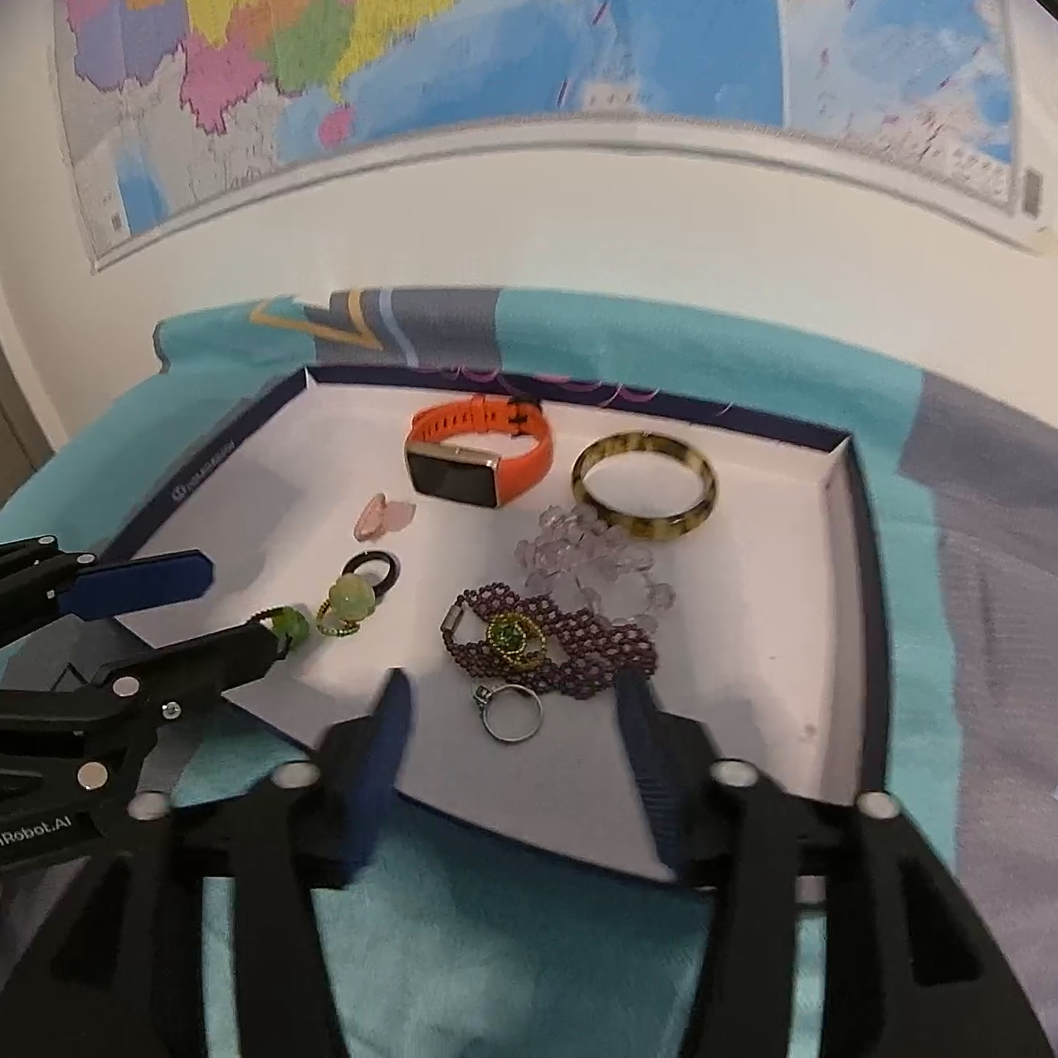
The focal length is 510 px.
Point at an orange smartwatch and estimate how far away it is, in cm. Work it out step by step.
Pixel: (465, 475)
Opposite edges: (405, 447), (552, 454)
Size in the image = sqrt((552 - 405)^2 + (454 - 447)^2) = 147 px
Real size: about 6.2 cm
Depth = focal length * real size / size in the image = 510 * 6.2 / 147 = 21.5 cm
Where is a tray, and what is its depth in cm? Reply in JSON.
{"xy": [773, 636], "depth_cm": 15.6}
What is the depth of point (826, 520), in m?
0.189
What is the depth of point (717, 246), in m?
0.221
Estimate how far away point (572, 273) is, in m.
0.269
